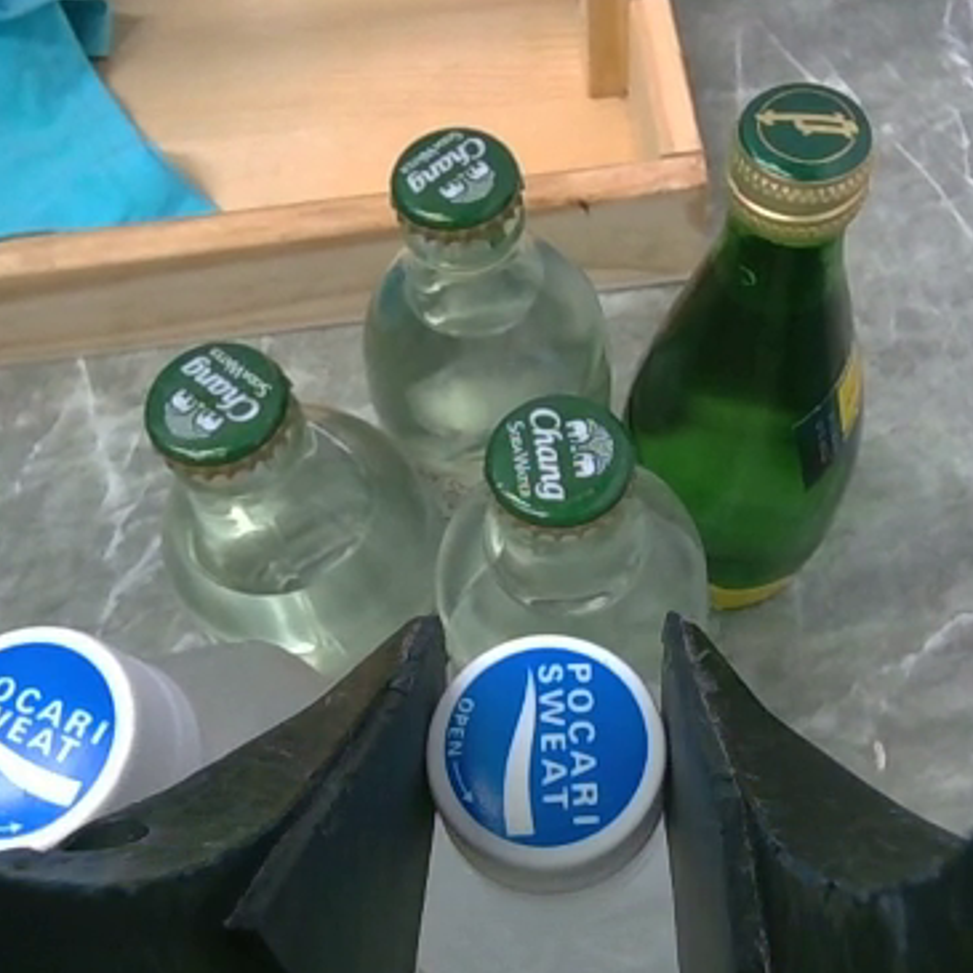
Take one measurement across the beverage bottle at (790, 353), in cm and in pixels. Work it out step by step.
Physical size ~ 4.9 cm
Edge pixels: (673, 307), (861, 382)
Size in pixels = sqrt((861 - 673)**2 + (382 - 307)**2) = 202 px
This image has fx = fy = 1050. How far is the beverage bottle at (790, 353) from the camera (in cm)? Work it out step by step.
Depth = focal length * physical size / size in pixels = 1050 * 4.9 / 202 = 25.5 cm
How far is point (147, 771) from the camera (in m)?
0.131
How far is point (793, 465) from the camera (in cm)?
26.6
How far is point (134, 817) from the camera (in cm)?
8.1
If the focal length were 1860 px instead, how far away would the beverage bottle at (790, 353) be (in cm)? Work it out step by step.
Depth = focal length * physical size / size in pixels = 1860 * 4.9 / 202 = 45.1 cm
